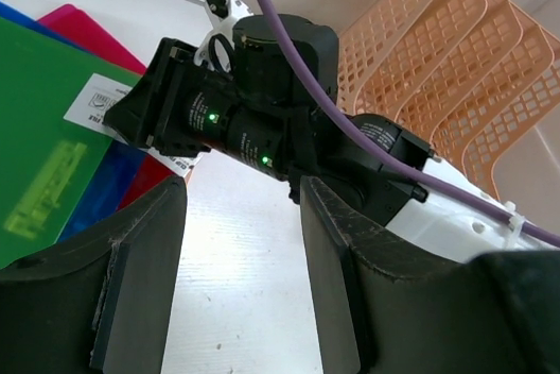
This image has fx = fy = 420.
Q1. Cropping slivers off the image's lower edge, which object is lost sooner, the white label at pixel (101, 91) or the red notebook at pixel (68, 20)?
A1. the white label

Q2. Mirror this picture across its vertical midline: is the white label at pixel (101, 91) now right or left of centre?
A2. right

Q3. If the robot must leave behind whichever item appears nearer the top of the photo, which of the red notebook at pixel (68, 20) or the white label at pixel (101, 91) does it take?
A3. the white label

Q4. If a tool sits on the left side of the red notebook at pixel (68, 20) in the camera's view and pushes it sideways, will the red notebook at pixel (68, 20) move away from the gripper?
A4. no

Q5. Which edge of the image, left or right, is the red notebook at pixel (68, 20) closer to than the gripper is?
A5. left

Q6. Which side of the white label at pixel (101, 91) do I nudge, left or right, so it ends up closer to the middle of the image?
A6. left

